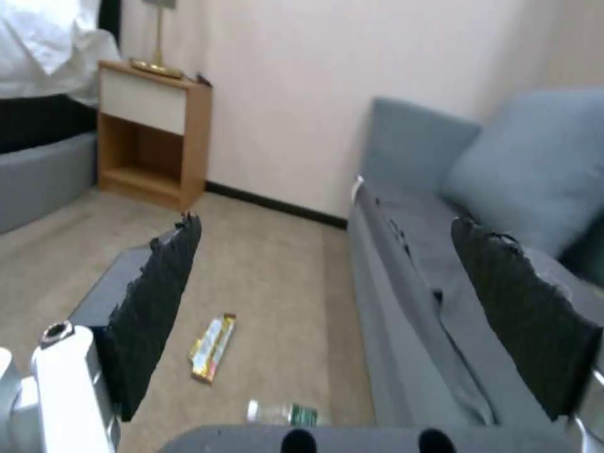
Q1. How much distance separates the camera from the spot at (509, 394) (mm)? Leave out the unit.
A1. 401

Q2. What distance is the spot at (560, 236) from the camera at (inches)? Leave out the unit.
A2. 33.6

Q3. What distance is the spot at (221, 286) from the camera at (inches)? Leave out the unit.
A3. 41.0

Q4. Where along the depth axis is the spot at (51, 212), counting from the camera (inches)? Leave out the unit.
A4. 44.9

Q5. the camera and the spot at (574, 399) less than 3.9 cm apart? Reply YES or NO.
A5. NO.

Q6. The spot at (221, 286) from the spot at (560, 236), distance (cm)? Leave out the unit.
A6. 102.3

